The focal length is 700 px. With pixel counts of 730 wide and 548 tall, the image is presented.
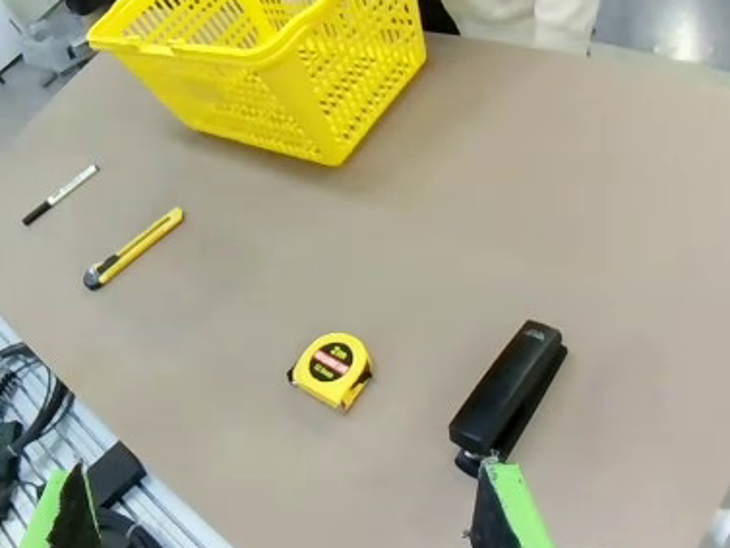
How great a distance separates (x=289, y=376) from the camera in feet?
1.928

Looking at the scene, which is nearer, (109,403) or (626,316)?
(626,316)

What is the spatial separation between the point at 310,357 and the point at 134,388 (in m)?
0.204

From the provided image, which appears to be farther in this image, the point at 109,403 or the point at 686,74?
the point at 686,74

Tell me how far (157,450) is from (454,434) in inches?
11.36

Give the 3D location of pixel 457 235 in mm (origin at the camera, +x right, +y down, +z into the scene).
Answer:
(85, -35, 637)

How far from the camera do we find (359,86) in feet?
2.318

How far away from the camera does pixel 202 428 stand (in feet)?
1.997

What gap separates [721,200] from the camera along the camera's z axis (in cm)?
55.1

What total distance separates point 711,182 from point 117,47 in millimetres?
633

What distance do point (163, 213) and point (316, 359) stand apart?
13.55 inches

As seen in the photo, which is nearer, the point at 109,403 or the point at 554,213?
the point at 554,213

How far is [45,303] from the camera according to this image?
31.66 inches

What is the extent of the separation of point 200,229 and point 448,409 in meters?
0.377

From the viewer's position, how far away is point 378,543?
0.490m

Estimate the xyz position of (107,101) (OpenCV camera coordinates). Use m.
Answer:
(-0.413, -0.281, 1.062)

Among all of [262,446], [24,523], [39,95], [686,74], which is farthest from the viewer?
[39,95]

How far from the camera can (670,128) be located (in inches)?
24.19

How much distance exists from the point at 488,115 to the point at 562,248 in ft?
0.636

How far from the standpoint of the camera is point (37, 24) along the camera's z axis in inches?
153.45

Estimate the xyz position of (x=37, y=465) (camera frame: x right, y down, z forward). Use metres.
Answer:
(-0.430, 0.260, 0.843)

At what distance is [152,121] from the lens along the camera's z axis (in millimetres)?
966

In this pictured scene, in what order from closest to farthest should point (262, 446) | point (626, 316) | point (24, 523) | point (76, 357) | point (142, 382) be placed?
point (626, 316)
point (262, 446)
point (142, 382)
point (76, 357)
point (24, 523)
